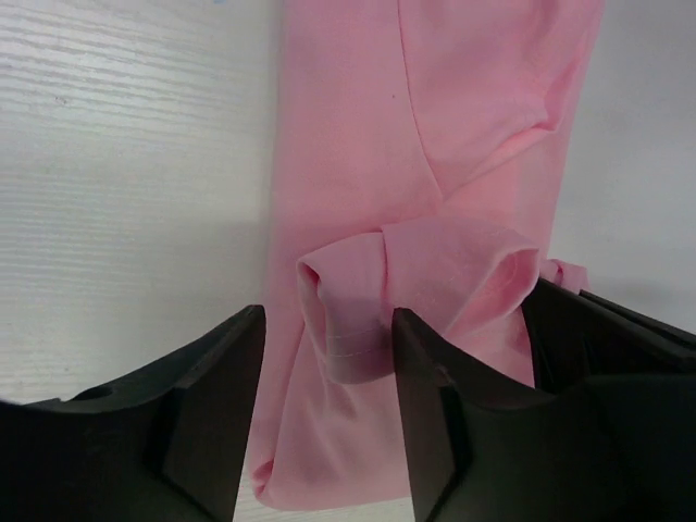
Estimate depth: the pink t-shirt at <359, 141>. approximately 18.8 cm
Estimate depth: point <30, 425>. approximately 4.3 cm
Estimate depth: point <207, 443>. approximately 8.7 cm
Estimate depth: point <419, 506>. approximately 9.5 cm
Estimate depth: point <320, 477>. approximately 19.9 cm
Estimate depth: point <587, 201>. approximately 26.6 cm
